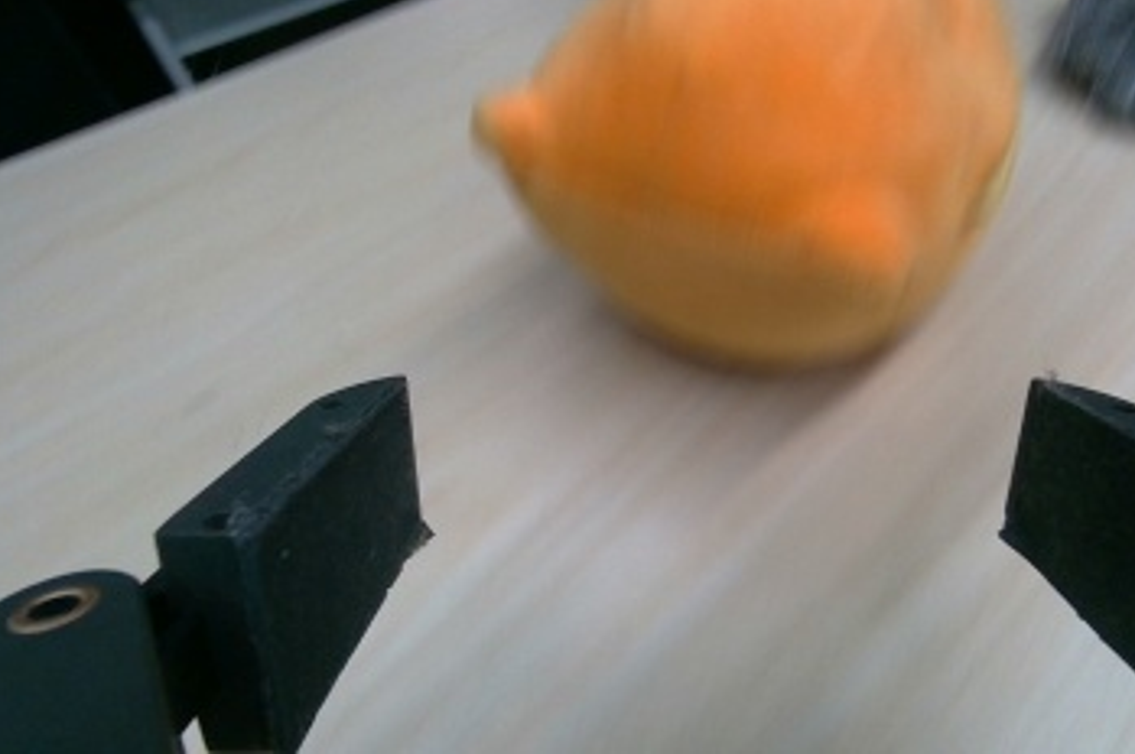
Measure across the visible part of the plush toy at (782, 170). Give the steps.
Actual span ~ 12.5 cm
Opposite edges: (505, 170), (1006, 170)
Span in pixels = 1006 - 505 = 501 px
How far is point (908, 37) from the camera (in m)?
0.15
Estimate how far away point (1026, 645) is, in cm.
14.7
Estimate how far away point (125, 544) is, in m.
0.19
